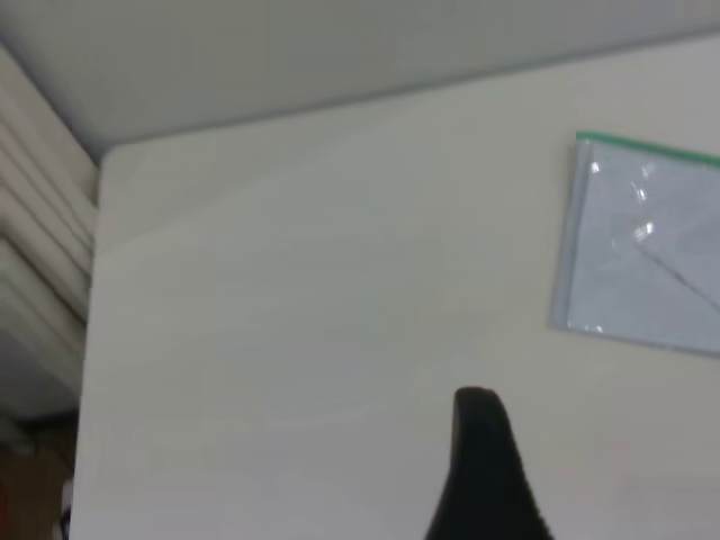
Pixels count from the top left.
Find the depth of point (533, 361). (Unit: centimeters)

65.0 cm

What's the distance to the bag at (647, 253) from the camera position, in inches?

27.3 in

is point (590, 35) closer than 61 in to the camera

Yes

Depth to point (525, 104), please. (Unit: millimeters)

806 mm

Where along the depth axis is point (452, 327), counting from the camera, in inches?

26.6 in

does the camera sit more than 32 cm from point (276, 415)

Yes

